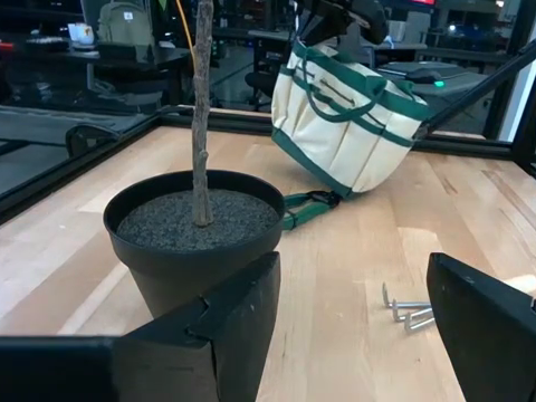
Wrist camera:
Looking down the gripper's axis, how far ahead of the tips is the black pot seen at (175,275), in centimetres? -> 9.5 cm or so.
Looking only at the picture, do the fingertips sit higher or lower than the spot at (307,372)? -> In the picture, the fingertips appear higher than the spot at (307,372).
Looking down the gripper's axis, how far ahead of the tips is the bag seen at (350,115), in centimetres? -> 36.5 cm or so.
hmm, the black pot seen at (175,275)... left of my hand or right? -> Pretty sure it's left.
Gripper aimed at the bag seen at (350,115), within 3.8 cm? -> Yes
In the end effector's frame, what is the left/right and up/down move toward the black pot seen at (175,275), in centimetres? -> It's 9.8 cm left and 6.0 cm down in the gripper's frame.
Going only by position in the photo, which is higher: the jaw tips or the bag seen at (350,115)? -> In the photo, the bag seen at (350,115) appears higher than the jaw tips.
